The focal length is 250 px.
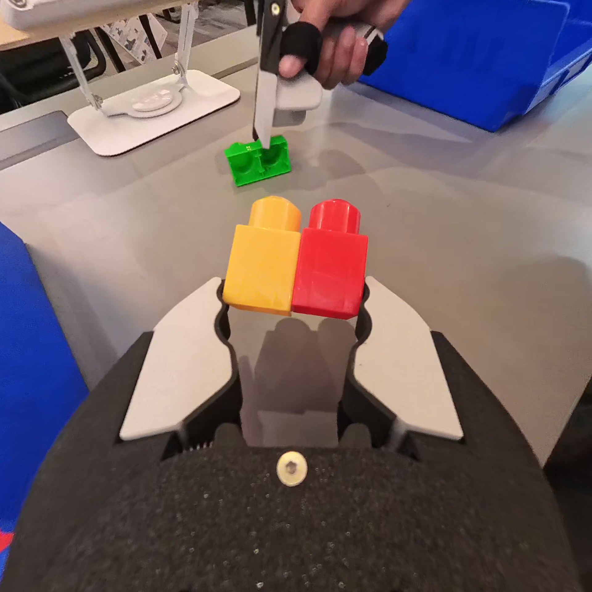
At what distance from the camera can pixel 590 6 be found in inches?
11.74

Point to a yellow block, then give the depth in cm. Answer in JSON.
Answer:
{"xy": [262, 265], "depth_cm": 11.3}

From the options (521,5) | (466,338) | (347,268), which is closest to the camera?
(347,268)

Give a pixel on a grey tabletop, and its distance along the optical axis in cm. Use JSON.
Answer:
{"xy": [448, 224], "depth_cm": 22.6}

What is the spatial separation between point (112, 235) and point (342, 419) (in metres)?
0.268

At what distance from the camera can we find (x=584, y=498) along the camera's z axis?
0.557 feet

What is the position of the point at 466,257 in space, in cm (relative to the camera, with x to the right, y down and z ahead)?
(14.2, -3.2, 20.7)

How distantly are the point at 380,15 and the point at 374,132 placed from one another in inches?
4.01

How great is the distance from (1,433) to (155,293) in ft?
0.427

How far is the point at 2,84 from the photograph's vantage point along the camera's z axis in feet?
3.382

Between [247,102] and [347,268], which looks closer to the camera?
[347,268]

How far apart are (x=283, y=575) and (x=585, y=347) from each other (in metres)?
0.233

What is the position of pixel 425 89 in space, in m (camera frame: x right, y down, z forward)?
(0.164, -0.262, 0.316)

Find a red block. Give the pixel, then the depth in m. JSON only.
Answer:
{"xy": [330, 272], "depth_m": 0.112}

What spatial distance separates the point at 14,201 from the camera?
283mm

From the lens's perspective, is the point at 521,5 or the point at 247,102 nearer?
the point at 521,5

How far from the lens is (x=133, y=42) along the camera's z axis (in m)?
1.659

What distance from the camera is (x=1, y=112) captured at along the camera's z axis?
136.5 cm

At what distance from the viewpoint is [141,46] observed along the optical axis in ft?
5.545

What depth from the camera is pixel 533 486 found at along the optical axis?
0.050 metres
